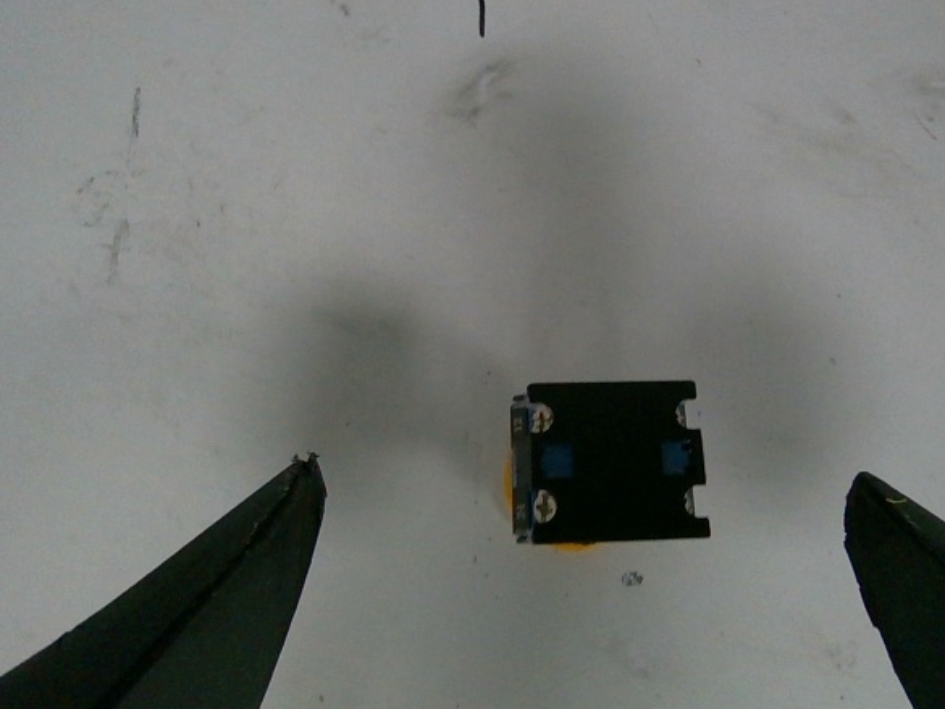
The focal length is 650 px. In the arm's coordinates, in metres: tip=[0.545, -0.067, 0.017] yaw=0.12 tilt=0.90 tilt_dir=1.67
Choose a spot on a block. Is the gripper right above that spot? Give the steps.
Block: pixel (611, 464)
Spot straight below the gripper: (562, 481)
Gap right in the image ≈ 0.009 m
Gap up in the image ≈ 0.004 m
Image right, in the arm's axes = (cos(yaw), sin(yaw)) = (cos(0.12), sin(0.12)) = (0.993, 0.120)
Image up, in the arm's axes = (-sin(yaw), cos(yaw)) = (-0.120, 0.993)
Move = gap right × image right + gap up × image up = 0.009 × (0.993, 0.120) + 0.004 × (-0.120, 0.993) = (0.008, 0.005) m
Target = tip + move = (0.545, -0.067) + (0.008, 0.005) = (0.553, -0.062) m
Distance to move = √(0.008² + 0.005²) = 0.009 m
Lined up (within 0.02 m)? 0.009 < 0.02, so yes
